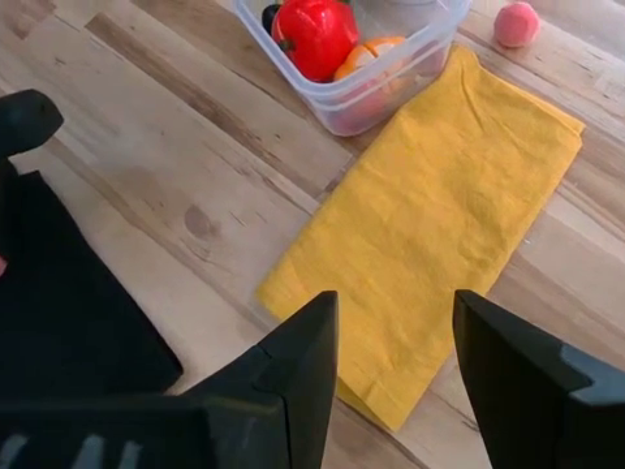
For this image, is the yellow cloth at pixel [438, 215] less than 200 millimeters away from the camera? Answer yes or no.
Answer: no
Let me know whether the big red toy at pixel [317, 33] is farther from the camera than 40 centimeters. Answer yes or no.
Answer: no
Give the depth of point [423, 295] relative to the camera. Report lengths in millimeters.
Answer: 258
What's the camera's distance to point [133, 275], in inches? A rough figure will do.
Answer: 13
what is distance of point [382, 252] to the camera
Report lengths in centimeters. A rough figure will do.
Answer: 27
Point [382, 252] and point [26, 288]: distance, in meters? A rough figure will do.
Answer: 0.25
